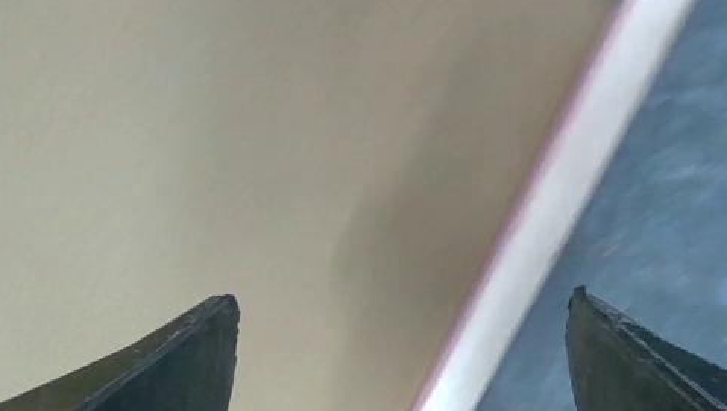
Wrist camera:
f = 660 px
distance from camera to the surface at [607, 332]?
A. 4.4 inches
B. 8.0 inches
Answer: A.
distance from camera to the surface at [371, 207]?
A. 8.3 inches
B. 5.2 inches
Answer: A.
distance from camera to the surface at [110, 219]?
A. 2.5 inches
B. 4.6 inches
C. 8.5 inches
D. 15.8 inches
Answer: C.
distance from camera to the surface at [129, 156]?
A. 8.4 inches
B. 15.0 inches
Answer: A.
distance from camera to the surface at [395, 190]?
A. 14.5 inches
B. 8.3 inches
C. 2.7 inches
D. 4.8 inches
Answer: B.
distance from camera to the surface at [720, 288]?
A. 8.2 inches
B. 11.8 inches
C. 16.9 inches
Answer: A.
